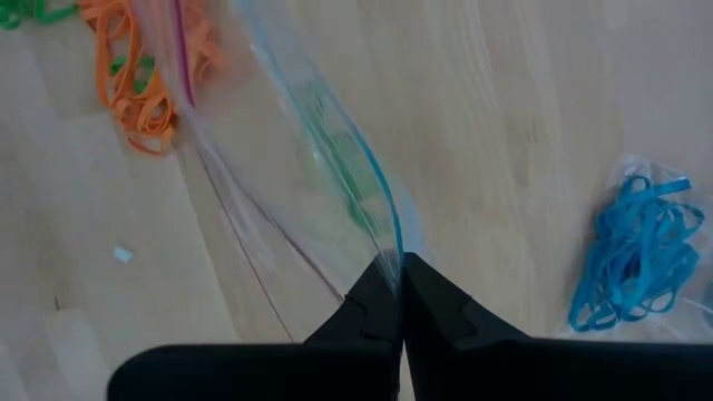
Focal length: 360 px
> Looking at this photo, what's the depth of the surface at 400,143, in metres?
Around 0.284 m
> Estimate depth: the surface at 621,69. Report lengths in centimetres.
Around 26.7 cm
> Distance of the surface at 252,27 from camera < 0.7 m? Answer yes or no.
Yes
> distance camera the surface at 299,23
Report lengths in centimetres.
Around 27.3 cm
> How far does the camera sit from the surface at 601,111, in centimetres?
Around 27.3 cm
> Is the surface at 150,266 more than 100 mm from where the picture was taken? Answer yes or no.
Yes
